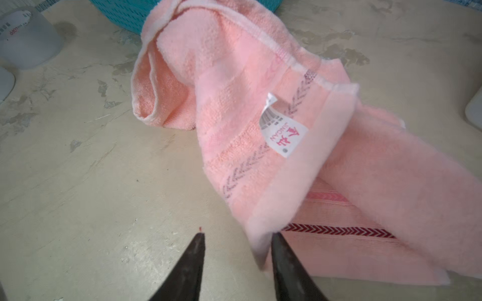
Is the label leftward or rightward of the gripper?

right

Quick check: fingertips to the label, along the approach axis, how far (cm)? Roughly is fine.

4

